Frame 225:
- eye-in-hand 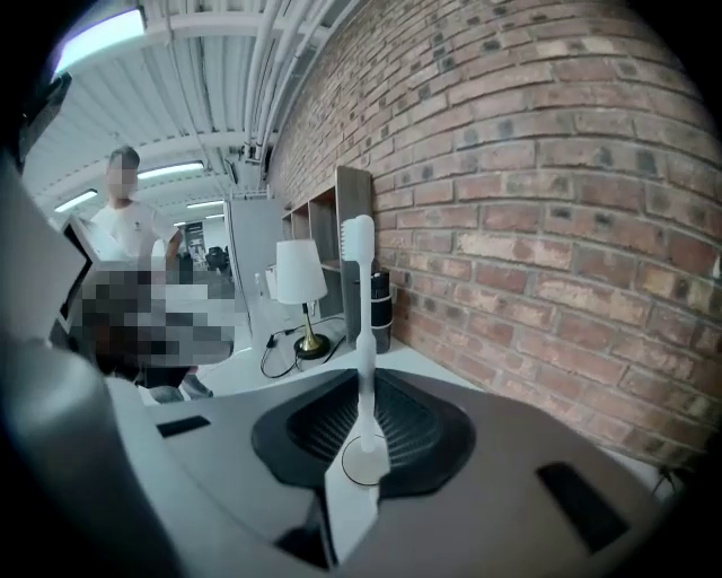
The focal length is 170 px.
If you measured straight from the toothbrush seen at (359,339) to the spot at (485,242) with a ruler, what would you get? around 33.2 centimeters
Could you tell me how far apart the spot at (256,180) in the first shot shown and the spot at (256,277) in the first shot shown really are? around 340.7 centimeters
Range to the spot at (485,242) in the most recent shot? around 29.8 centimeters
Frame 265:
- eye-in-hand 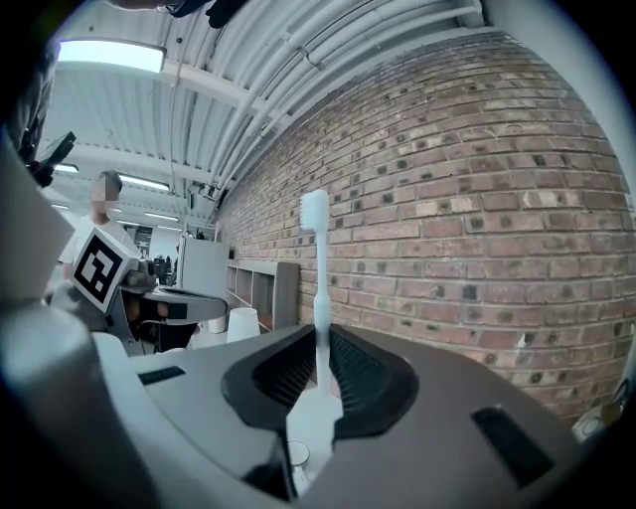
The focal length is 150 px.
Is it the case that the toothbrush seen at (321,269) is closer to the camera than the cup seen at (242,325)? yes
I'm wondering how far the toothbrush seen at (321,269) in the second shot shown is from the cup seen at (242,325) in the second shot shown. around 59.5 centimeters
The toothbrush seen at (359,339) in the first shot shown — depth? around 11.7 centimeters
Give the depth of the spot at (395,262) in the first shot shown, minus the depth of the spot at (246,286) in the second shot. -51.2 centimeters
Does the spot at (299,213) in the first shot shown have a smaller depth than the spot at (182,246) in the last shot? yes
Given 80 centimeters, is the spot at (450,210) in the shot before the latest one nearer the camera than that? yes
